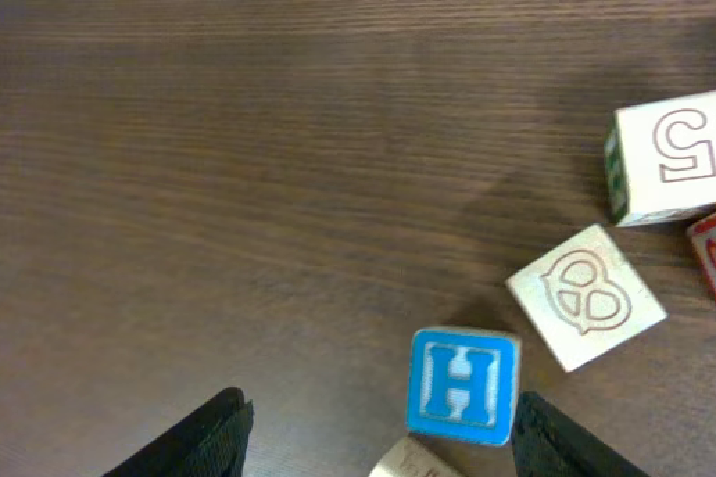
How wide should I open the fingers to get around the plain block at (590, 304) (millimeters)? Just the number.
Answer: 30
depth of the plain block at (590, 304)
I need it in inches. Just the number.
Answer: 4.9
